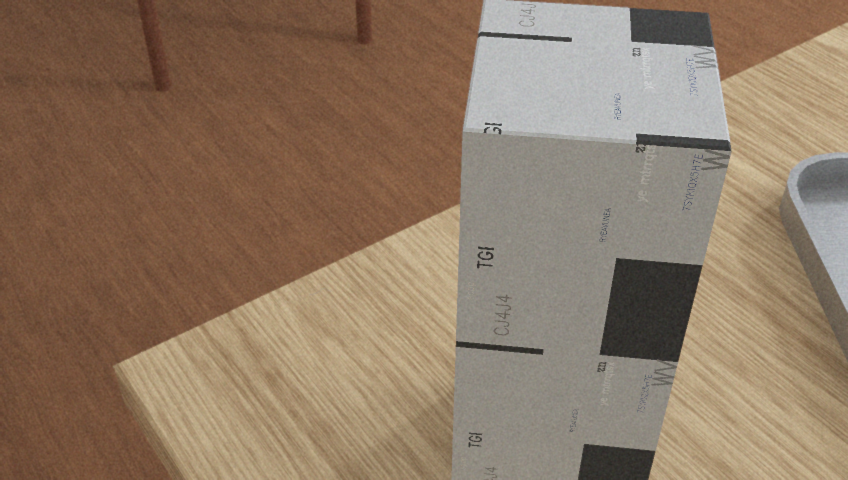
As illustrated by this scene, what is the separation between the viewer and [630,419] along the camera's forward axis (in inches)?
13.63

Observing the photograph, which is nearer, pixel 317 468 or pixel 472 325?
pixel 472 325

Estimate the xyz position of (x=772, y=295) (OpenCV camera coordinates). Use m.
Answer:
(0.168, 0.027, 0.493)

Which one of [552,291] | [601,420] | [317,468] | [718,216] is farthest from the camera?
[718,216]

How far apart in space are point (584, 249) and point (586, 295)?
1.9cm

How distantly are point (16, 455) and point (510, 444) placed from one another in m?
1.009

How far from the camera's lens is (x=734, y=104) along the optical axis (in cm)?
61.2

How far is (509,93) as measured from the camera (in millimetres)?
287

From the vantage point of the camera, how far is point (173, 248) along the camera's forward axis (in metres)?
1.481

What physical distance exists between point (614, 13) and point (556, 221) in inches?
2.93

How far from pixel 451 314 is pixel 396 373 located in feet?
0.145

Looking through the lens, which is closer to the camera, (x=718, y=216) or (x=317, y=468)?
(x=317, y=468)

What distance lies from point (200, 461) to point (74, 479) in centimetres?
84.8

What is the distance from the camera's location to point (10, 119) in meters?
1.718

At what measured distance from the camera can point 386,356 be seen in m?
0.464

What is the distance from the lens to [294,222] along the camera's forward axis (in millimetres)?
1523

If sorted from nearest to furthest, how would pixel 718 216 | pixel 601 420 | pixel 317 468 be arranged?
pixel 601 420, pixel 317 468, pixel 718 216

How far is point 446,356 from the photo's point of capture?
0.464 metres

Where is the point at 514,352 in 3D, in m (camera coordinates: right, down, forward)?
(0.029, 0.036, 0.331)

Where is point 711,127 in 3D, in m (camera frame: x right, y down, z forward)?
(0.077, -0.030, 0.275)

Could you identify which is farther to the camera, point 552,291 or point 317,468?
point 317,468

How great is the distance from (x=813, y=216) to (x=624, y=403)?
0.243 m

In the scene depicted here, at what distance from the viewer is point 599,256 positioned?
29.9cm
